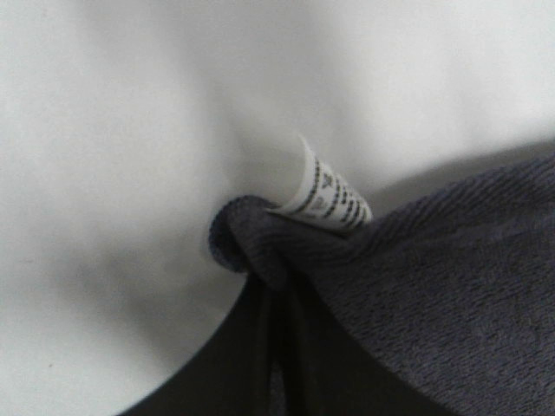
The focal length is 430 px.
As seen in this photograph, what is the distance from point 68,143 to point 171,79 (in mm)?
31

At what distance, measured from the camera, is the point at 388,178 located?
0.12 m

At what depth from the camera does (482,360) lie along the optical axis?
5.08 inches

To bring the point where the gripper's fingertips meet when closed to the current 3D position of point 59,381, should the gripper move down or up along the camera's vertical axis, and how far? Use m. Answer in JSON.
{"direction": "down", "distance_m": 0.023}

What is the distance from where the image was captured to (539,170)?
117 millimetres

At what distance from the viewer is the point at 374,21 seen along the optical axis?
11.3 cm

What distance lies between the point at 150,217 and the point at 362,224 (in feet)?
0.19

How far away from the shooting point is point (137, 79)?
4.35 inches

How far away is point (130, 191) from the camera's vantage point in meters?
0.12

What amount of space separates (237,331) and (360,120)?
6.5cm

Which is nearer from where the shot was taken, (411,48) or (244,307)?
(244,307)

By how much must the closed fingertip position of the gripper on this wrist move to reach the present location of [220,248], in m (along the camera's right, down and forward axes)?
(-0.015, -0.015, -0.003)

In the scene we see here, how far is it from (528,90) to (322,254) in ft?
0.24

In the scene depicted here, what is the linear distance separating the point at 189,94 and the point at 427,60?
0.211 ft

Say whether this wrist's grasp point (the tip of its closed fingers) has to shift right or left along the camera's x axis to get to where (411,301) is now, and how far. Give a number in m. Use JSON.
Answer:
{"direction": "right", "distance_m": 0.039}

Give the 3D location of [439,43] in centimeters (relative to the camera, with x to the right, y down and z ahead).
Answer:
(4.4, -3.9, 11.6)

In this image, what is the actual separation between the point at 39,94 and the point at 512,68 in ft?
0.41

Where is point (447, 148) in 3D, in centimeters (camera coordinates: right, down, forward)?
(4.8, -1.1, 12.1)

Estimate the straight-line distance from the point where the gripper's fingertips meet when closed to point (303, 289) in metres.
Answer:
0.02

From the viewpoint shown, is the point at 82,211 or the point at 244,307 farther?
the point at 82,211

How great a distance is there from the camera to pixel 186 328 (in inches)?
4.84

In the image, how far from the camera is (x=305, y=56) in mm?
113

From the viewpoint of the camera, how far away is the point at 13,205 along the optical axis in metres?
0.11

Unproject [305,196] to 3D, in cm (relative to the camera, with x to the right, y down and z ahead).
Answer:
(0.8, 0.2, 11.4)
